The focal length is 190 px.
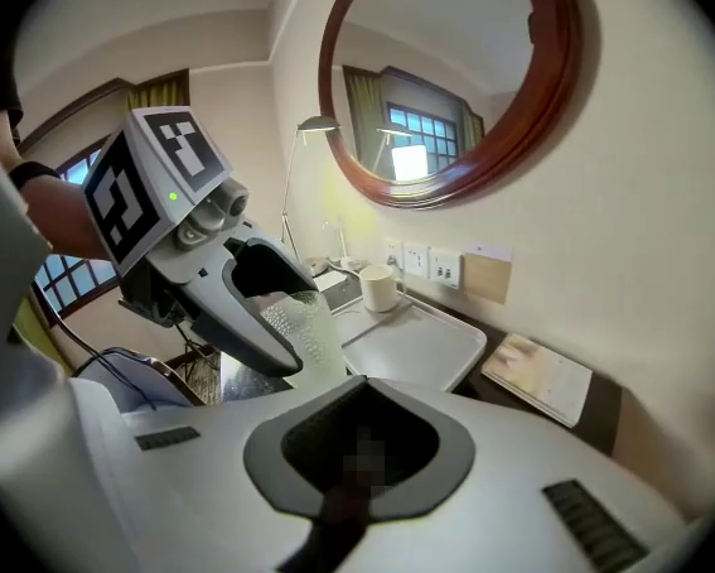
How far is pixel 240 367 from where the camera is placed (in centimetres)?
39.1

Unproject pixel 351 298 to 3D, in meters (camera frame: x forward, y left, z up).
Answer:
(0.575, 0.019, -0.037)

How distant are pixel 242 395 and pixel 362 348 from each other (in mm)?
263

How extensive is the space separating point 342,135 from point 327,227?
0.388 meters

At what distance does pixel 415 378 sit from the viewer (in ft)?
0.959

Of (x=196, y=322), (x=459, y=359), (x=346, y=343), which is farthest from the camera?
(x=346, y=343)

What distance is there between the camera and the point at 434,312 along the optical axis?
41.2 cm

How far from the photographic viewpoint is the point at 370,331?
412 millimetres

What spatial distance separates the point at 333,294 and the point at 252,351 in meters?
0.509

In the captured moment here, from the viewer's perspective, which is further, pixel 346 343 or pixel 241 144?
pixel 241 144

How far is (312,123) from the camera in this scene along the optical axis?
37.8 cm

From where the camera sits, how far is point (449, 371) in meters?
0.285

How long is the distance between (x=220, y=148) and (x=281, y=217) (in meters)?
0.654

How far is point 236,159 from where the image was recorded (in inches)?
39.58

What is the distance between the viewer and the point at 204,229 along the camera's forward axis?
0.099 meters

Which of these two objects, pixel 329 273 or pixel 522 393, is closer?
pixel 522 393

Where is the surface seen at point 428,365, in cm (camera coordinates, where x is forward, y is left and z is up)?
(30.7, -12.2, -13.9)

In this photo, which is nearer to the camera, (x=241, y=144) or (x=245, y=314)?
(x=245, y=314)

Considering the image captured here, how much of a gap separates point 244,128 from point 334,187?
0.954 meters

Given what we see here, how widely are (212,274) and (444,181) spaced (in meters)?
0.399

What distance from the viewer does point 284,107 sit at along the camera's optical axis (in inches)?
34.21

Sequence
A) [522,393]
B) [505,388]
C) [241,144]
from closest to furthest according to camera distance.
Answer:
[522,393] < [505,388] < [241,144]

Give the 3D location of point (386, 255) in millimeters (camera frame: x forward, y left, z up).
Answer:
(612, -95, 102)
